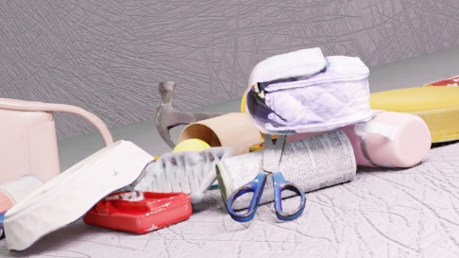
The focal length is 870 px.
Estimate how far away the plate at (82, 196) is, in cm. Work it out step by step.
Edge pixels: (4, 237), (145, 150)
Actual span: about 20.0 cm
Span in pixels = sqrt((145 - 4)^2 + (237 - 150)^2) = 166 px
Depth = focal length * actual span / span in pixels = 870 * 20.0 / 166 = 104.8 cm
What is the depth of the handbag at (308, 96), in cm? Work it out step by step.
Edge pixels: (246, 91), (370, 91)
Actual span: about 14.0 cm
Span in pixels = 370 - 246 = 124 px
Depth = focal length * actual span / span in pixels = 870 * 14.0 / 124 = 98.2 cm
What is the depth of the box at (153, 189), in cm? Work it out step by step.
Edge pixels: (115, 230), (226, 148)
Actual span: about 16.8 cm
Span in pixels = sqrt((226 - 115)^2 + (230 - 148)^2) = 138 px
Depth = focal length * actual span / span in pixels = 870 * 16.8 / 138 = 105.9 cm
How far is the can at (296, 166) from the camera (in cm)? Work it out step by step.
Edge pixels: (219, 186), (354, 152)
Actual span: about 15.2 cm
Span in pixels = sqrt((354 - 219)^2 + (186 - 152)^2) = 139 px
Depth = focal length * actual span / span in pixels = 870 * 15.2 / 139 = 95.1 cm
